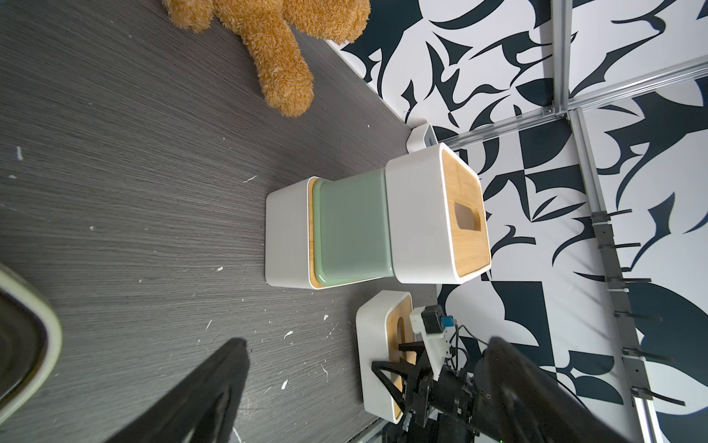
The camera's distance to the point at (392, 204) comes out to 25.0 cm.
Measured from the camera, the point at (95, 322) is 21.1 cm away.
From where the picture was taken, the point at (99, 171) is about 22.6 cm away.
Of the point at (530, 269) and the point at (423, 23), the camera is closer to the point at (423, 23).
